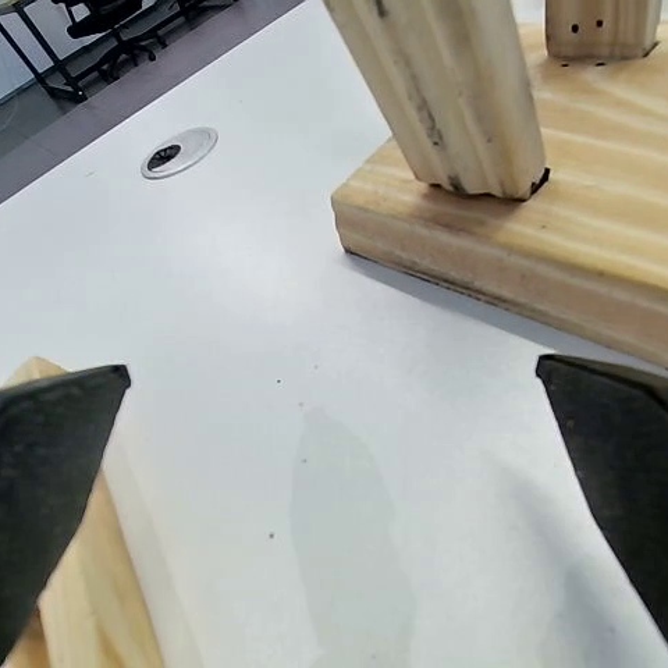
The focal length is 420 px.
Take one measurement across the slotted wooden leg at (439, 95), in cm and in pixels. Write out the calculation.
Physical size ~ 4.5 cm
Edge pixels: (381, 110), (527, 75)
Size in the image = sqrt((527 - 381)**2 + (110 - 75)**2) = 150 px
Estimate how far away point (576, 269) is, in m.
0.123
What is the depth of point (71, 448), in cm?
7.4
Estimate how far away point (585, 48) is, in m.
0.175
